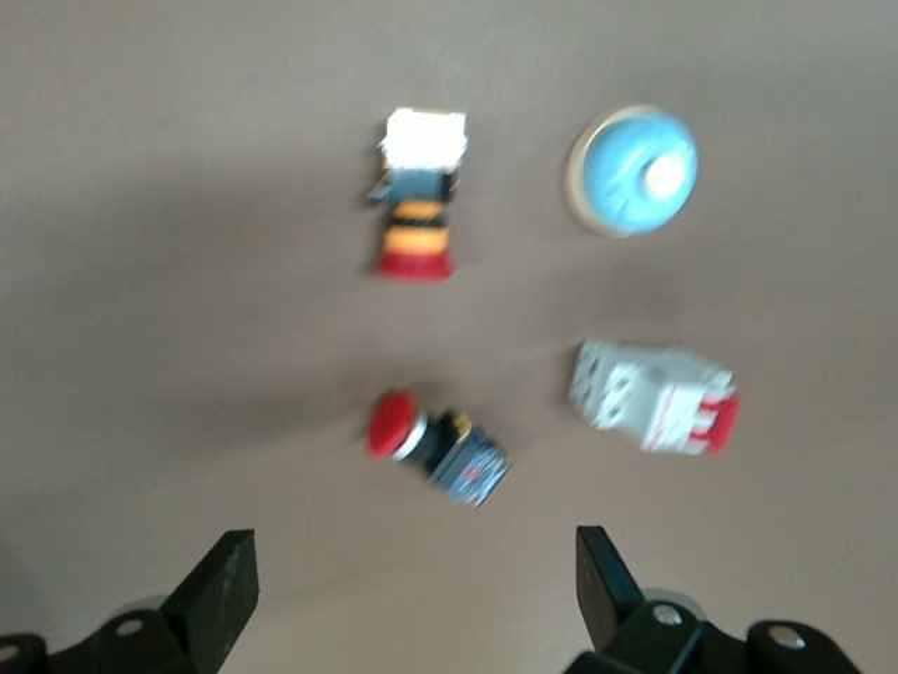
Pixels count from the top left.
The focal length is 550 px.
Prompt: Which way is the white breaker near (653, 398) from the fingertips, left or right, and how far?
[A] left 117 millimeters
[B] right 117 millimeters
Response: [B] right 117 millimeters

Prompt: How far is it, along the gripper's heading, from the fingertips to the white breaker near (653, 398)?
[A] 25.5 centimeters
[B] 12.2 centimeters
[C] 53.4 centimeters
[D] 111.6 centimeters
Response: [B] 12.2 centimeters

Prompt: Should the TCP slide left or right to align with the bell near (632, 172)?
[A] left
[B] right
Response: [B] right

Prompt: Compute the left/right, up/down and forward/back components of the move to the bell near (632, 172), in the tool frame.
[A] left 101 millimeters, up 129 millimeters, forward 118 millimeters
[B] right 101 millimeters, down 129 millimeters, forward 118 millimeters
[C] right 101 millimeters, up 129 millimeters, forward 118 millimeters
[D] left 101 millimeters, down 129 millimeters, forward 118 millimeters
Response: [C] right 101 millimeters, up 129 millimeters, forward 118 millimeters

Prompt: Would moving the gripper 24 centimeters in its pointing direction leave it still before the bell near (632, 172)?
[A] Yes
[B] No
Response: [B] No

